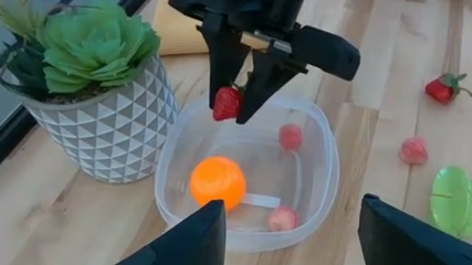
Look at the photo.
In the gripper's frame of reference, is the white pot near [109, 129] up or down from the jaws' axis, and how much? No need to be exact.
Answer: Down: 4 centimetres
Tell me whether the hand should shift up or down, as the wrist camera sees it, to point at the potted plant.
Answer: Up
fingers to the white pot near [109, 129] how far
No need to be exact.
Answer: ~26 centimetres
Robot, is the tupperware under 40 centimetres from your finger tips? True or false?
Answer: True
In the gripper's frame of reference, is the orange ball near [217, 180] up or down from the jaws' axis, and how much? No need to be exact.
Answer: Down: 8 centimetres
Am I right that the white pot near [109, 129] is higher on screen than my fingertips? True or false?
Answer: True
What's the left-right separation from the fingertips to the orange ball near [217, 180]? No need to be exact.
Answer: Left: 5 centimetres
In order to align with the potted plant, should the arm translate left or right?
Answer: Left
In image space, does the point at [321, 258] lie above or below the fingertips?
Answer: Below
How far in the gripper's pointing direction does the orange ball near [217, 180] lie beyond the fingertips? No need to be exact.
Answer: ~21 centimetres
